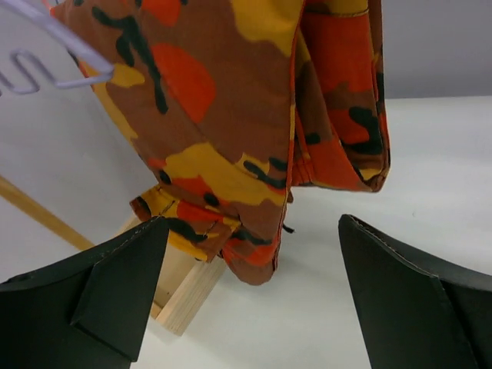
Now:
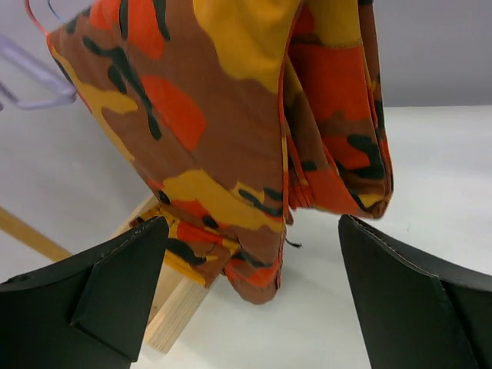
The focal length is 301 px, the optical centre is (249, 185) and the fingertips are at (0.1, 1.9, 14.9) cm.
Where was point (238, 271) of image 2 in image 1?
[237, 251]
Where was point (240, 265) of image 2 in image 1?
[239, 245]
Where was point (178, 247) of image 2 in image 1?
[179, 226]
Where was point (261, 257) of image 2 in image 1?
[262, 233]
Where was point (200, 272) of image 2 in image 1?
[201, 248]
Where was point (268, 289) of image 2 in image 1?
[266, 269]
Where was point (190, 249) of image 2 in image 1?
[190, 227]
